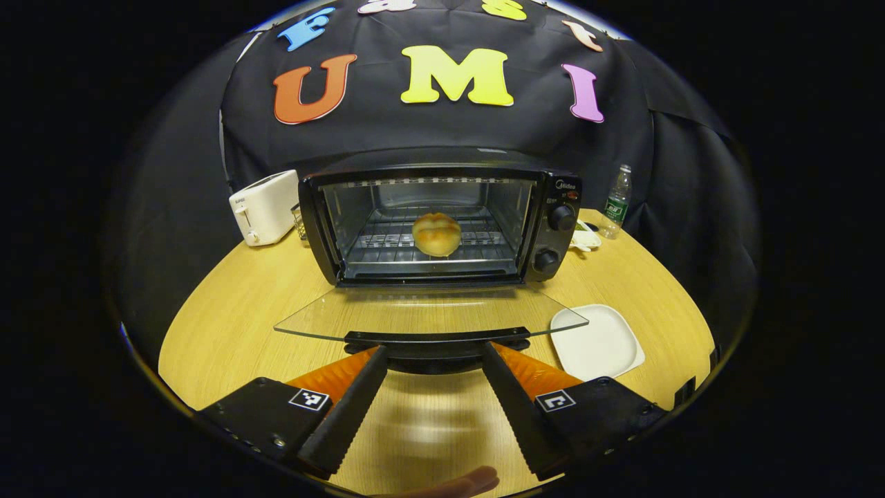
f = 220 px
<question>If the wrist rolled 180 degrees so the camera is upside down, would the green label at pixel (616, 206) show up to the left or right of the golden-brown round bun at pixel (434, 229)?</question>
<answer>left</answer>
<question>Making a two-panel strip of the green label at pixel (616, 206) and the golden-brown round bun at pixel (434, 229) arranged as they are in the photo, which panel goes on the left, the green label at pixel (616, 206) or the golden-brown round bun at pixel (434, 229)?</question>
<answer>the golden-brown round bun</answer>
<question>Suppose someone pokes the white toaster at pixel (263, 203) so it slides right in the picture; does it go toward the centre or away from the centre of the frame?</question>
<answer>toward the centre</answer>
